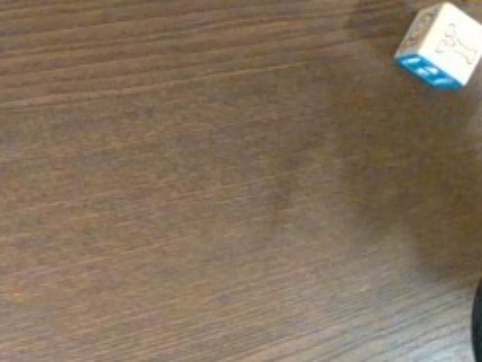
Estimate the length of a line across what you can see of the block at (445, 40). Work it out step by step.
Actual size ≈ 3.8 cm
Edges: (423, 78), (463, 13)
Size in the image = √((463 - 423)² + (78 - 13)²) = 76 px
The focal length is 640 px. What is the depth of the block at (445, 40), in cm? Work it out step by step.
Depth = focal length · actual size / size in the image = 640 · 3.8 / 76 = 32.0 cm
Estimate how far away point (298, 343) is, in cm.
32.2
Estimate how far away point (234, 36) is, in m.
0.319
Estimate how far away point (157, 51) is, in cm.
31.0
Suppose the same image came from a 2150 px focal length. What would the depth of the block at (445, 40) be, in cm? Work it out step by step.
Depth = focal length · actual size / size in the image = 2150 · 3.8 / 76 = 107.5 cm
